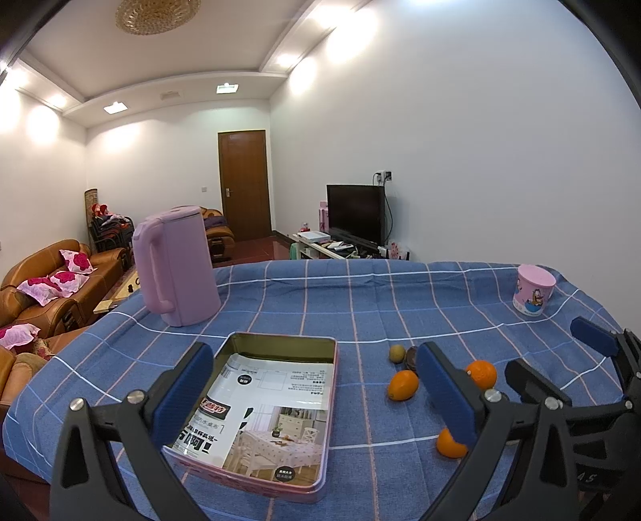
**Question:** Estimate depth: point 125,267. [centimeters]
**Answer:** It's roughly 265.3 centimeters from the lens.

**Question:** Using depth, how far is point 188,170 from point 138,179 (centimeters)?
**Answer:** About 91.7 centimeters, straight-line.

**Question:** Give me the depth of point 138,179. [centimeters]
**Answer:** The camera is 311.9 centimeters from point 138,179.

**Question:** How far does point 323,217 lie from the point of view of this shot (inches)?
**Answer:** The depth is 97.7 inches.

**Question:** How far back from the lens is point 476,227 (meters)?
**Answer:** Close to 1.100 meters.

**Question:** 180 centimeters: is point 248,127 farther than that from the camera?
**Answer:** Yes

